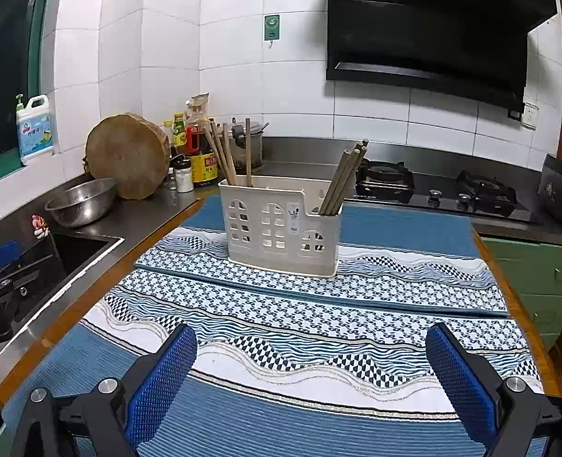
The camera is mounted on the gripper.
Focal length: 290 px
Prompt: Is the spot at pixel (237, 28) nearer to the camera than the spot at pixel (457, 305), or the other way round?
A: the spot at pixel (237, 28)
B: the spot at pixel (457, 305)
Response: B: the spot at pixel (457, 305)

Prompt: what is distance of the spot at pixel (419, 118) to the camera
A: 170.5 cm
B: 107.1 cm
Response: B: 107.1 cm

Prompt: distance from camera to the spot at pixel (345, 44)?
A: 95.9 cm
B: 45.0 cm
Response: A: 95.9 cm

